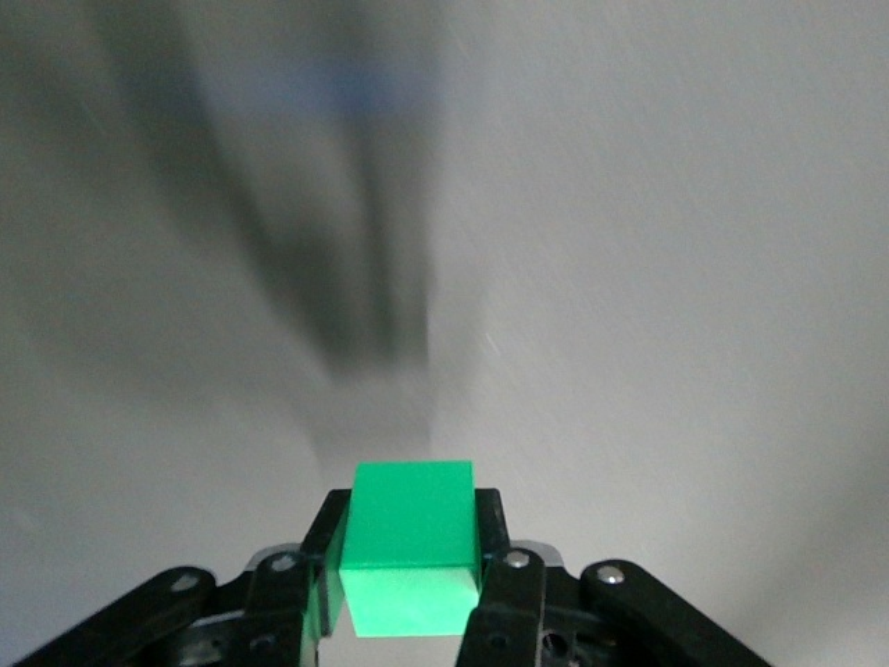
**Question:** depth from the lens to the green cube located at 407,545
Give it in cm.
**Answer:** ~13.4 cm

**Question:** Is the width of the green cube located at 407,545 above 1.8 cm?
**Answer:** yes

